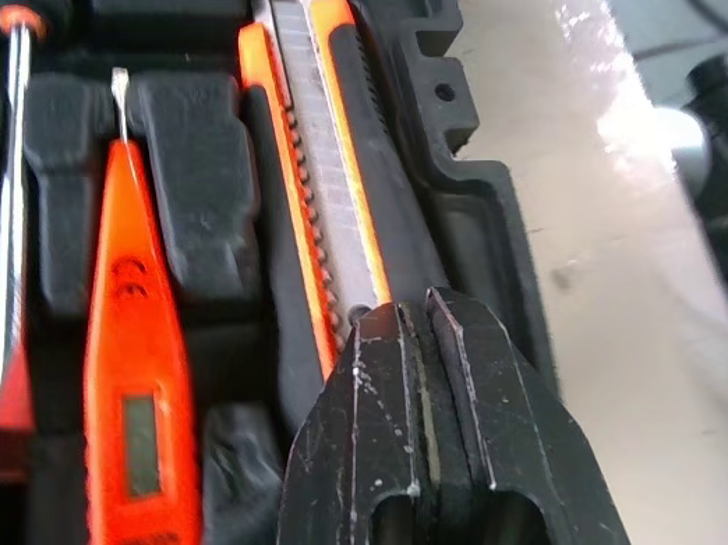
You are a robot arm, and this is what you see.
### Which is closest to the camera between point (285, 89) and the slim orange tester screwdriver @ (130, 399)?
the slim orange tester screwdriver @ (130, 399)

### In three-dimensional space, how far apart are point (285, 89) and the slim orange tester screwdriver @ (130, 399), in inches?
2.9 inches

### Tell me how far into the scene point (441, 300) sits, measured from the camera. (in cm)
9.4 centimeters

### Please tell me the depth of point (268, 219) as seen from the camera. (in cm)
11.3 centimeters

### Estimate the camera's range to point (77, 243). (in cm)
10.1 centimeters

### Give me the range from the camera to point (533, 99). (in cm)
16.3 centimeters

